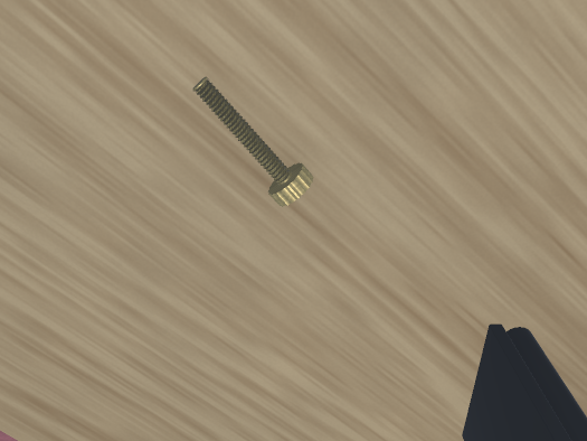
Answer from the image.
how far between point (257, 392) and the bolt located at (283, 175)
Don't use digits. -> Eight centimetres.
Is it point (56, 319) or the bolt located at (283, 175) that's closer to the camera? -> The bolt located at (283, 175).
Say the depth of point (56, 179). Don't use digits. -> Sixteen centimetres.
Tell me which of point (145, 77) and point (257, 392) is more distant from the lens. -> Point (257, 392).
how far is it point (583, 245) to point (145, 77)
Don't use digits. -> Thirteen centimetres.
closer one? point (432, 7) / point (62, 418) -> Point (432, 7).
